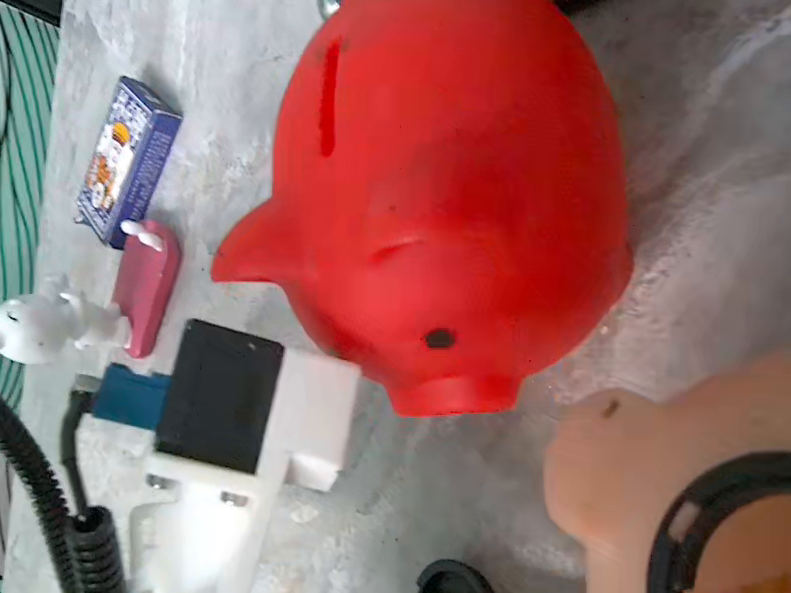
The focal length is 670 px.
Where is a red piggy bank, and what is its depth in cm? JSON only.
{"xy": [438, 236], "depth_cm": 15.1}
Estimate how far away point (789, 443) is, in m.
0.105
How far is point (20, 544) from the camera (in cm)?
51.3
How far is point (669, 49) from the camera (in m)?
0.217
